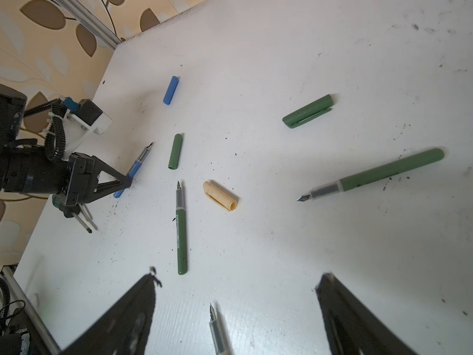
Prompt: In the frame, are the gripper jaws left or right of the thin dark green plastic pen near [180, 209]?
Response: Right

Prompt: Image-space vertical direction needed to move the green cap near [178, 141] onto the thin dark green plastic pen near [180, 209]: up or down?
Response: Down

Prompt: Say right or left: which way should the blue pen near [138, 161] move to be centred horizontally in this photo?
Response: Right

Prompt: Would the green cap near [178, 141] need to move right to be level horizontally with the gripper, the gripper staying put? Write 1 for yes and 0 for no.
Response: 1

